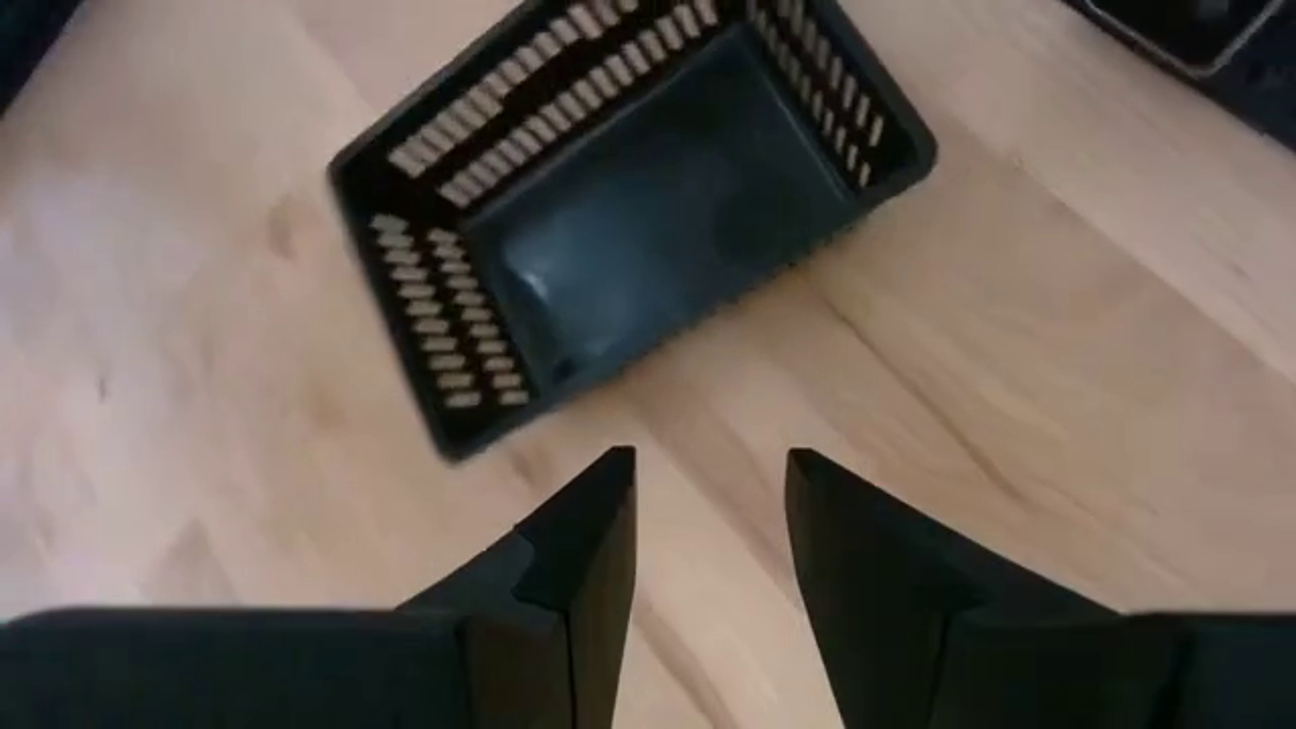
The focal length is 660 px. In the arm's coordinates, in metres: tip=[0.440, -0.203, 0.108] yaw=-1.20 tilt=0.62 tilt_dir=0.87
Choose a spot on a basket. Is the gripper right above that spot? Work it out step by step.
Basket: pixel (630, 193)
Going straight down, the gripper lands at: (798, 489)
Offset right in the image ≈ -0.055 m
Offset up in the image ≈ 0.107 m
Image right, in the arm's axes = (cos(yaw), sin(yaw)) = (cos(-1.20), sin(-1.20)) = (0.362, -0.932)
Image up, in the arm's axes = (-sin(yaw), cos(yaw)) = (0.932, 0.362)
Move = offset right × image right + offset up × image up = -0.055 × (0.362, -0.932) + 0.107 × (0.932, 0.362) = (0.080, 0.090) m
Goal = tip + move = (0.440, -0.203) + (0.080, 0.090) = (0.520, -0.113) m
Distance to move = √(0.080² + 0.090²) = 0.120 m
Lined up (within 0.02 m)? 0.120 ≥ 0.02, so no
